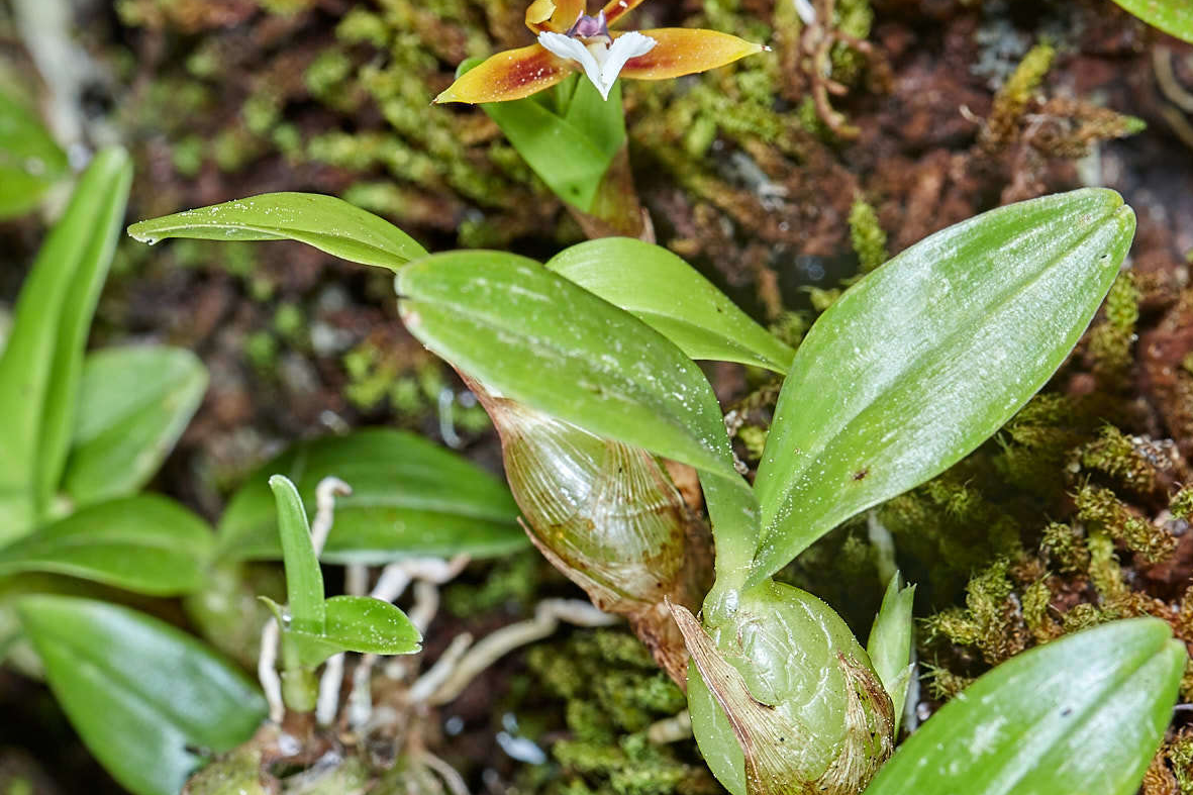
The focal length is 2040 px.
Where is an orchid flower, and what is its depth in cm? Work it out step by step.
Position in the image: (596, 31)
Edge pixels: (438, 98), (758, 43)
Size in pixels = √((758 − 438)² + (98 − 43)²) = 325 px
Physical size ≈ 2.2 cm
Distance from the camera = focal length × physical size / size in pixels = 2040 × 2.2 / 325 = 13.8 cm
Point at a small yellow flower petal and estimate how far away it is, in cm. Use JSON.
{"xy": [687, 55], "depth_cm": 14.1}
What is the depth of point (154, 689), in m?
0.182
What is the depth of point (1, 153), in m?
0.210
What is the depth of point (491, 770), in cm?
18.7
